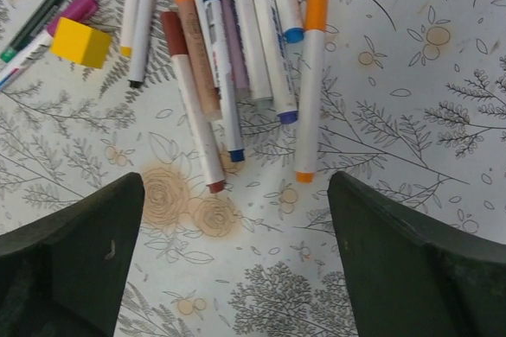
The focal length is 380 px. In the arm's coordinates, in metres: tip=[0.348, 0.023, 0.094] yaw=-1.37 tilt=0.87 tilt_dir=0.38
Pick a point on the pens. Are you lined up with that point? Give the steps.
Pens: at (223, 52)
Going straight down, the gripper lands at: (268, 159)
Error right in the picture ≈ -0.024 m
Error up in the picture ≈ 0.066 m
Picture right, in the arm's axes = (cos(yaw), sin(yaw)) = (cos(-1.37), sin(-1.37)) = (0.199, -0.980)
Picture up, in the arm's axes = (-sin(yaw), cos(yaw)) = (0.980, 0.199)
Move = error right × picture right + error up × picture up = -0.024 × (0.199, -0.980) + 0.066 × (0.980, 0.199) = (0.060, 0.037) m
Target = tip + move = (0.348, 0.023) + (0.060, 0.037) = (0.408, 0.060) m
Length of the move = √(0.060² + 0.037²) = 0.070 m
Lined up (within 0.02 m)? 0.070 ≥ 0.02, so no
